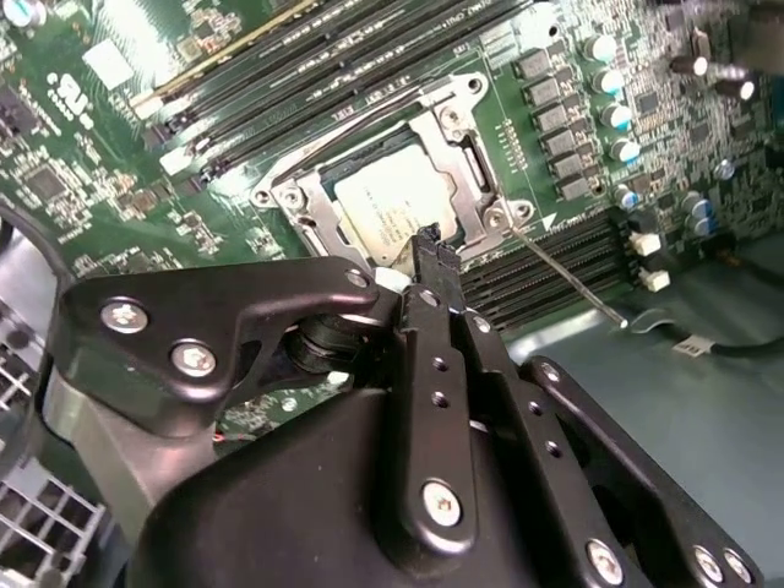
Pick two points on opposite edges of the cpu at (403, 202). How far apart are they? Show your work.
True size ≈ 4.6 cm
Edges: (345, 230), (447, 182)
Size in the image = √((447 − 345)² + (230 − 182)²) = 113 px
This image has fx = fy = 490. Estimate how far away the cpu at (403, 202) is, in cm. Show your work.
Distance = focal length × true size ÷ size in the image = 490 × 4.6 ÷ 113 = 19.9 cm
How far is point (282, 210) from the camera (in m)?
0.199
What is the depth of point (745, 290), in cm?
20.0
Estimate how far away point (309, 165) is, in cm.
19.0
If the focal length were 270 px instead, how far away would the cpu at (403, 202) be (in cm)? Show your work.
Distance = focal length × true size ÷ size in the image = 270 × 4.6 ÷ 113 = 11.0 cm
